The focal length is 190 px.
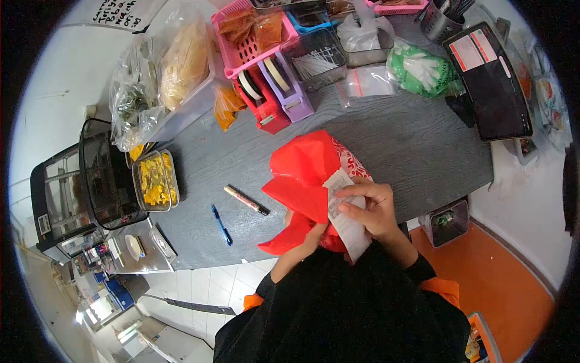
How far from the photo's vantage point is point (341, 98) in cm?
37.1

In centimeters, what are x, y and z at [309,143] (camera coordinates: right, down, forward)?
(2.4, -7.0, 27.8)

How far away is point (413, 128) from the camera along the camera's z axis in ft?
1.118

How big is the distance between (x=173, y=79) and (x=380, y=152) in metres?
0.479

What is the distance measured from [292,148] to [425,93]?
13.80 inches

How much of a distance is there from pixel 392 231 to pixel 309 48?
1.424ft

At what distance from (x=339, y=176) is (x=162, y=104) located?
0.409 meters

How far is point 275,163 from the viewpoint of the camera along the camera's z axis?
326mm

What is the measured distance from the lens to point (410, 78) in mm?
303

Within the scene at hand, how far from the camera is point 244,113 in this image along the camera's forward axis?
0.449 m

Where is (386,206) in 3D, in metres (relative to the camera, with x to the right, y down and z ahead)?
(0.118, 0.022, 0.216)

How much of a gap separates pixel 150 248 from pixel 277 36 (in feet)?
3.500

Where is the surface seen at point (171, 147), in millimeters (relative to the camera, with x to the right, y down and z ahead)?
(-438, -148, 551)

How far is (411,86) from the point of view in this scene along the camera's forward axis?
0.313m

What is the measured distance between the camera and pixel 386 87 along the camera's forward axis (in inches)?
13.07

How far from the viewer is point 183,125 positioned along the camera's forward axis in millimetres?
493

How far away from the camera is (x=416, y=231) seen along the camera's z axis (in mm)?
1033
